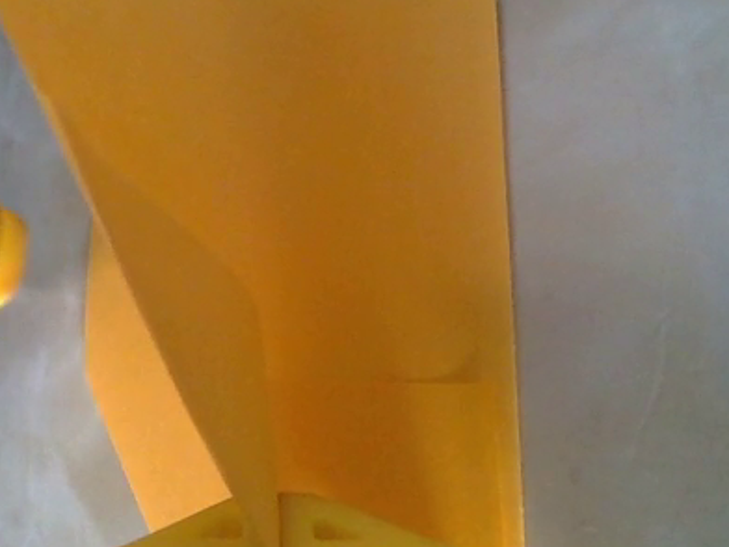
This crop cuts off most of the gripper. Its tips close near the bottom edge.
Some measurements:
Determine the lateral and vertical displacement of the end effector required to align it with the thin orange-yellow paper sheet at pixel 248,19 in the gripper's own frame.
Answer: Move 0.4 centimetres to the left and 5.4 centimetres up.
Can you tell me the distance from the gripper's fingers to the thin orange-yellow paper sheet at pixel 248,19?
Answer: 8.4 centimetres from the fingertips.
